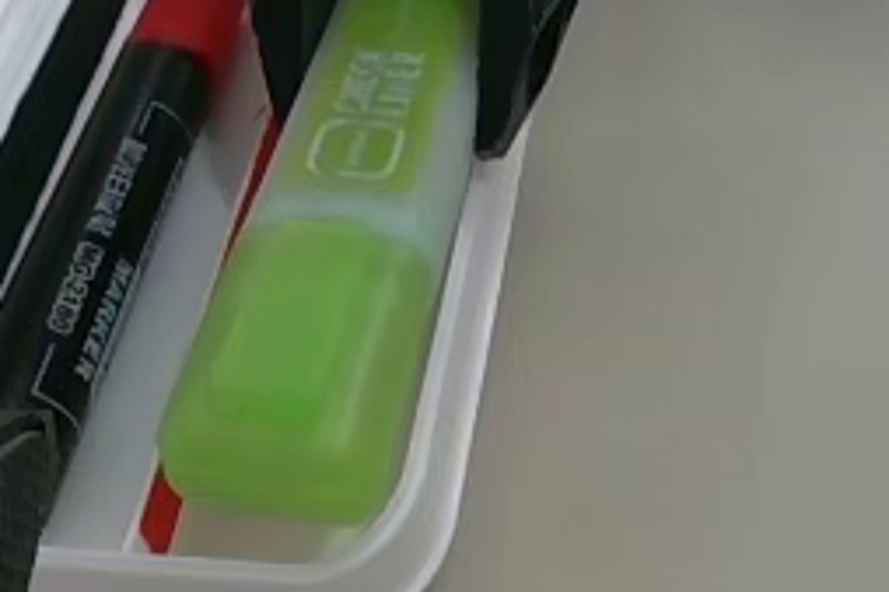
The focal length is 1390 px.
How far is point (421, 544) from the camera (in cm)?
17.1
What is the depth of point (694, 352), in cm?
19.4
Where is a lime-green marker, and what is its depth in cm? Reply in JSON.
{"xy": [295, 394], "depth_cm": 15.9}
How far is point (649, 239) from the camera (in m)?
0.21
